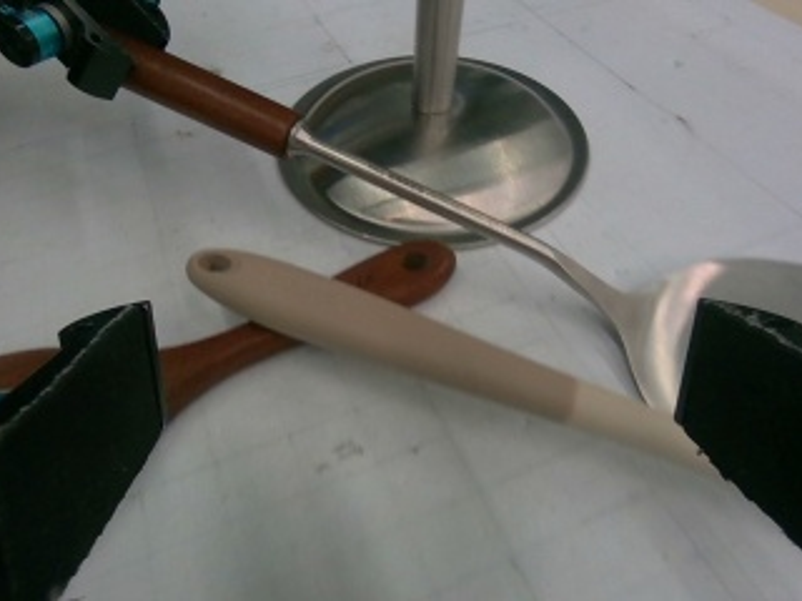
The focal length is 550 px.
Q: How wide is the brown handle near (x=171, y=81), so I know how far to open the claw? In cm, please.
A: The brown handle near (x=171, y=81): about 1.6 centimetres.
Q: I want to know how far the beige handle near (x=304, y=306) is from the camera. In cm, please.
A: The depth is 16.9 centimetres.
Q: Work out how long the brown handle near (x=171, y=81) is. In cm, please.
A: Best guess, 6.1 centimetres.
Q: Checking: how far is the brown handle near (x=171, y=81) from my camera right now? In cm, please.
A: Looks like 18.8 centimetres.
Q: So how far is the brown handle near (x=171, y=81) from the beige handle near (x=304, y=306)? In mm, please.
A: Somewhere around 93 millimetres.
